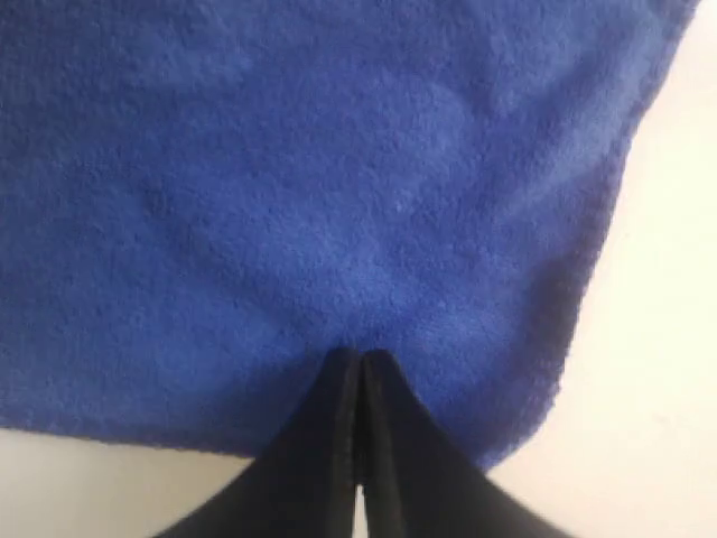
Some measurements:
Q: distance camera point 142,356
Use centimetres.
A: ~11.1 cm
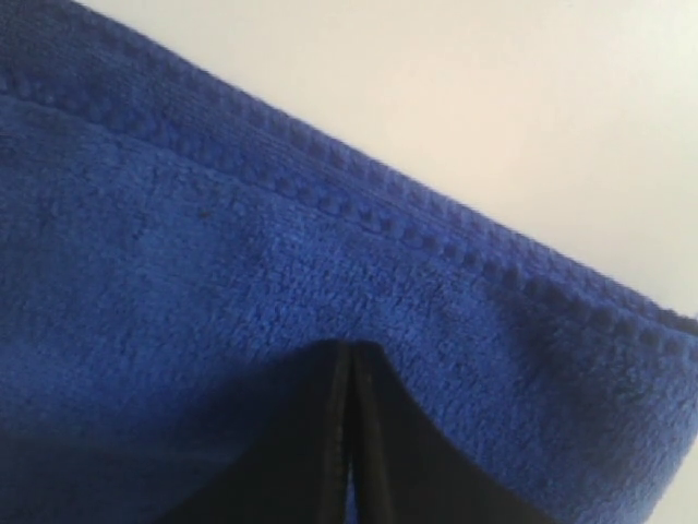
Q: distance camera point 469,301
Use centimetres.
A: ~12.1 cm
